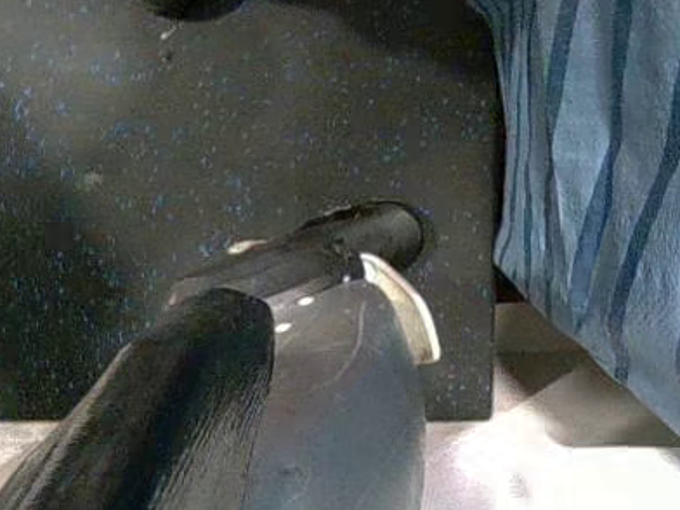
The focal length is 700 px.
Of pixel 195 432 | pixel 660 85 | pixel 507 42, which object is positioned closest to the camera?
pixel 195 432

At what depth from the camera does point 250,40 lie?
617 mm

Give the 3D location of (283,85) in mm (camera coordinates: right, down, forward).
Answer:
(-48, -147, 623)

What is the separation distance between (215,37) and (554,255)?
1.214ft

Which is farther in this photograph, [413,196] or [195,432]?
[413,196]

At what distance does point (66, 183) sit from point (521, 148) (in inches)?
16.49

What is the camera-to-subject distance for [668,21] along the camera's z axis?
24.3 centimetres

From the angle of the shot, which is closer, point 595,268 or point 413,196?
point 595,268

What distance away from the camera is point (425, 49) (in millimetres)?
602

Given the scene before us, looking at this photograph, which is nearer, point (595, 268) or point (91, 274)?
point (595, 268)

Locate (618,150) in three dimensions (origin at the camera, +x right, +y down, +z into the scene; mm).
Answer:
(127, -48, 310)

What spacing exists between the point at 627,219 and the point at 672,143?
51 millimetres

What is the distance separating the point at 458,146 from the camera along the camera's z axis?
618 mm

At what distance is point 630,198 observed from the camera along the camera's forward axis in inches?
11.70

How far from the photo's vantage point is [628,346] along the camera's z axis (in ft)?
1.04

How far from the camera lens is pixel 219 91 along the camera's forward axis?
63.0cm

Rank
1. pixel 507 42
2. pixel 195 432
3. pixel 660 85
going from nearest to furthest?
pixel 195 432, pixel 660 85, pixel 507 42

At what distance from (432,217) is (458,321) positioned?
0.338ft

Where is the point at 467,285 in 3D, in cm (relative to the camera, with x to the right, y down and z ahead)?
(12.0, 2.9, 64.6)

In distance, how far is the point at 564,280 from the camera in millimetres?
382

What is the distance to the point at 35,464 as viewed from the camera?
0.07 meters

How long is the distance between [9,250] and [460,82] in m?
0.44

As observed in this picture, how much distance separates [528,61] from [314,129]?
0.855 ft
